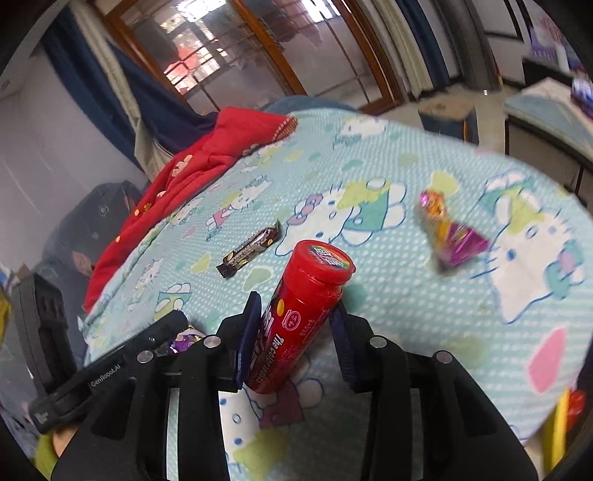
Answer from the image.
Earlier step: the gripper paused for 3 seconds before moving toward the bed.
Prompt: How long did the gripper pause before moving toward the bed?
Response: It paused for 3 seconds.

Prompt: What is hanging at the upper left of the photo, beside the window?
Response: A dark blue and cream curtain

Prompt: Between the cartoon-cat bedsheet near [408, 296] and the point at [161, 143], how far is it? A rough figure will do.
Response: Roughly 1429 millimeters in a straight line.

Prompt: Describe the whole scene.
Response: A black gripper is at a bed covered with a light blue cartoon-cat sheet, with a red container between its jaws. Some wrapped sweets lie on the sheet, and a red blanket is bunched along the far left side. Behind the bed are wood-framed windows with curtains, and other furniture stands to the right.

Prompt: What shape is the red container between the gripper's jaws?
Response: A cylinder

Prompt: Is it the case that the red candy tube near [301, 315] lies farther from the camera than the point at [126, 245]? Yes or no?
Response: no

Prompt: Farther one, the point near [249, 252] or the cartoon-cat bedsheet near [408, 296]?
Response: My answer is the point near [249, 252].

Prompt: How far is the red candy tube near [301, 315] from the point near [249, 252]? A rough figure will do.
Response: ~139 millimeters

